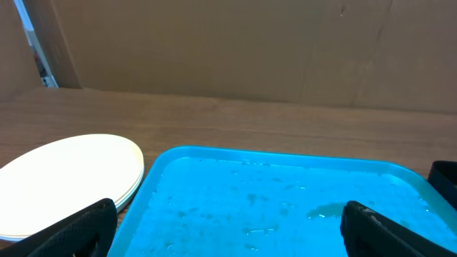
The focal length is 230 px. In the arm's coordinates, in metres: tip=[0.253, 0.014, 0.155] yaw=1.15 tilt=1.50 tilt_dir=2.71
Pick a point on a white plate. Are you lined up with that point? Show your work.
White plate: pixel (84, 168)
Spot straight below the gripper: below the image
Gap right in the image ≈ -0.205 m
Gap up in the image ≈ 0.202 m
Image right, in the arm's axes = (cos(yaw), sin(yaw)) = (cos(1.15), sin(1.15)) = (0.408, 0.913)
Image up, in the arm's axes = (-sin(yaw), cos(yaw)) = (-0.913, 0.408)
Move = gap right * image right + gap up * image up = -0.205 * (0.408, 0.913) + 0.202 * (-0.913, 0.408) = (-0.268, -0.105) m
New position = tip + move = (0.253, 0.014) + (-0.268, -0.105) = (-0.015, -0.091) m
Distance to move = sqrt((-0.268)^2 + (-0.105)^2) = 0.288 m
Lined up (within 0.02 m)? 0.288 >= 0.02, so no
